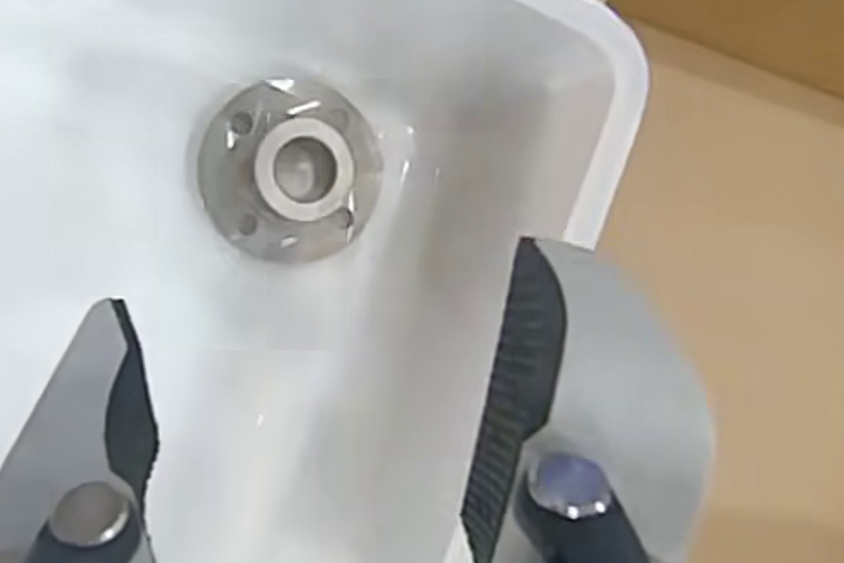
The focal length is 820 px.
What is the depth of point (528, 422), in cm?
9.1
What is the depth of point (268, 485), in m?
0.270
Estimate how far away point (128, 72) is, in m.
0.244
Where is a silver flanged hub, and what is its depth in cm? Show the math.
Position in the image: (288, 165)
Edge pixels: (290, 77), (290, 262)
Span in the image = 262 - 77 = 185 px
Real span ~ 5.9 cm
Depth = focal length * real span / span in the image = 820 * 5.9 / 185 = 26.2 cm
